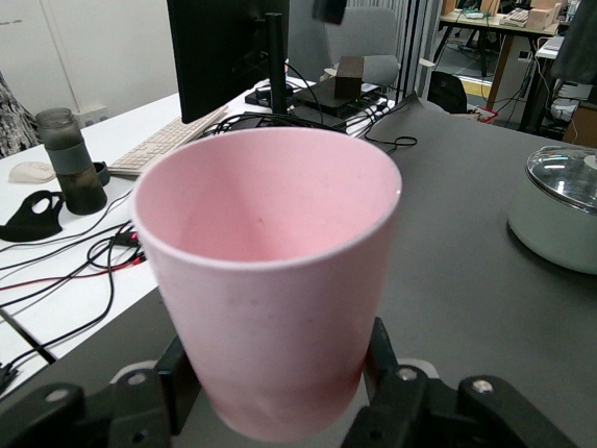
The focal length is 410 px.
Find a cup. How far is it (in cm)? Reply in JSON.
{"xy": [264, 224], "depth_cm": 14.3}
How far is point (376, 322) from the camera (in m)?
0.15
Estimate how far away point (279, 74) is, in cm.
101.9
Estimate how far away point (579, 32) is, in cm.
23.2
